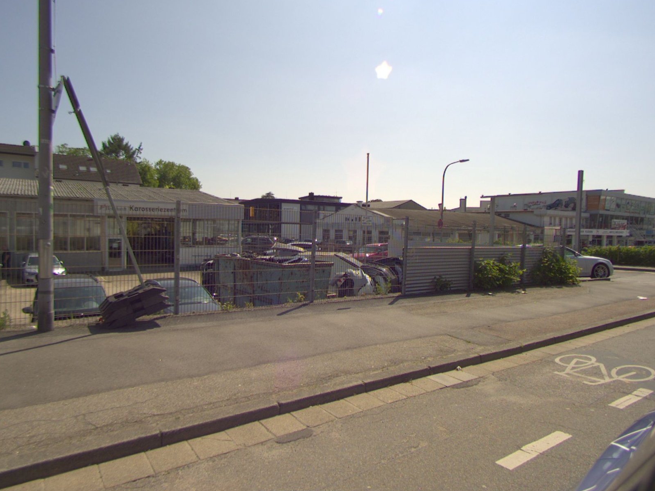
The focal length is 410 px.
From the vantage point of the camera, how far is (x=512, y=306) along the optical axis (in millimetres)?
8791

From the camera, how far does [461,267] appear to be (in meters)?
10.3

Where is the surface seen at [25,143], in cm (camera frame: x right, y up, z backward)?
(-4488, 1457, -5712)

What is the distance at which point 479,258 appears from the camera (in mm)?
10726

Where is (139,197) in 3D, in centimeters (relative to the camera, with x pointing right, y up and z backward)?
(-1337, 326, -2800)

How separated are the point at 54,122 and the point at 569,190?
91362 mm

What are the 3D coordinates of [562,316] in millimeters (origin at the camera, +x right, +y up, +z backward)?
(4498, -1307, -8237)

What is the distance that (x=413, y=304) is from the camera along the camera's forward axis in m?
8.06

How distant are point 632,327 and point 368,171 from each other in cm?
1460

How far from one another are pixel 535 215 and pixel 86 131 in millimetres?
76165

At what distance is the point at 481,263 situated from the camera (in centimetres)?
1078

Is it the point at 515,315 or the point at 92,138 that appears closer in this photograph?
the point at 92,138

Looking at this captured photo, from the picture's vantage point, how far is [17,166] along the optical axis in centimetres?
5363

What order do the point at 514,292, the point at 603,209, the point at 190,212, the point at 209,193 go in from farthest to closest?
the point at 603,209 → the point at 209,193 → the point at 190,212 → the point at 514,292

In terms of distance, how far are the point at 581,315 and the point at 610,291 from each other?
4513 mm

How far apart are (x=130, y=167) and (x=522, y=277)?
6377 cm

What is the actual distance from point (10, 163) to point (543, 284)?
65.6 meters

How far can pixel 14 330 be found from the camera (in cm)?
1104

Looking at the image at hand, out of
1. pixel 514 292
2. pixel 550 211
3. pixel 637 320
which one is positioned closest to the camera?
pixel 637 320

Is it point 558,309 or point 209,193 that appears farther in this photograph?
point 209,193

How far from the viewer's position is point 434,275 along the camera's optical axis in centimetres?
969

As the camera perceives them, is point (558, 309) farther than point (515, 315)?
Yes

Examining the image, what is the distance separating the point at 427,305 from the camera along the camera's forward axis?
803 centimetres
